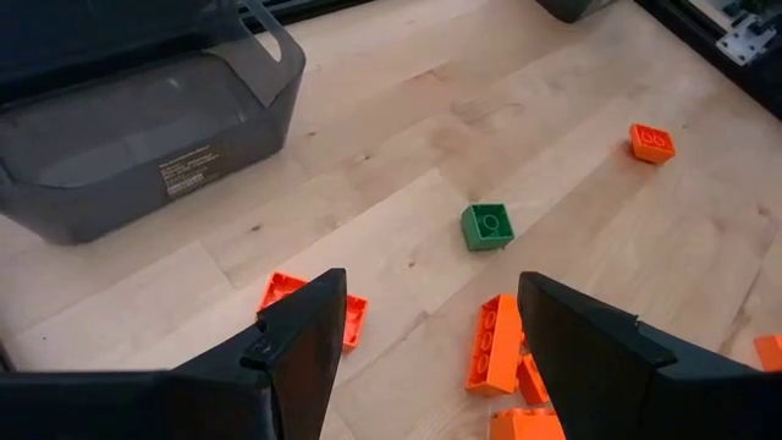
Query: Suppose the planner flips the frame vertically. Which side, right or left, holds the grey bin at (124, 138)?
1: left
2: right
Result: 1: left
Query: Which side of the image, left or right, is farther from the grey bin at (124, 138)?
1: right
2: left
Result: 1: right
